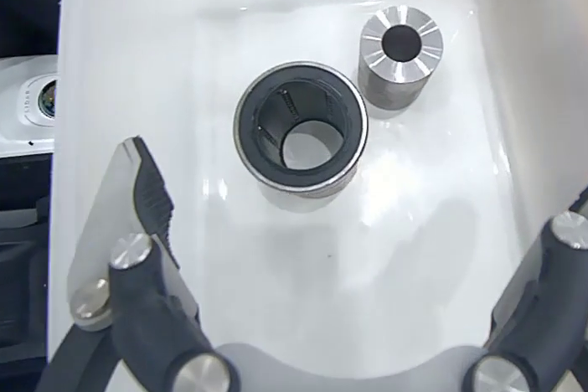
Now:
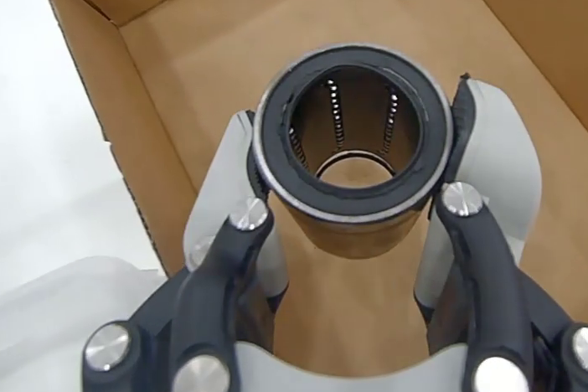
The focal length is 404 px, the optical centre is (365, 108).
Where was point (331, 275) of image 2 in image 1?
hidden
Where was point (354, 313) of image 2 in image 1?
hidden
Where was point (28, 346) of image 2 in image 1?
out of view
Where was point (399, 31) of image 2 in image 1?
out of view
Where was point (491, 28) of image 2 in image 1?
out of view
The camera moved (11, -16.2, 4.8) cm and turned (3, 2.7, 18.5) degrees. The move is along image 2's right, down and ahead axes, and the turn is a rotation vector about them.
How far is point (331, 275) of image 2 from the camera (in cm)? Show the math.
In image 1: hidden, so can't triangulate
Depth by eye ≈ 20.0 cm
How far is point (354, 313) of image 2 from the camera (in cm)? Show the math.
In image 1: hidden, so can't triangulate
Depth by eye ≈ 19.4 cm
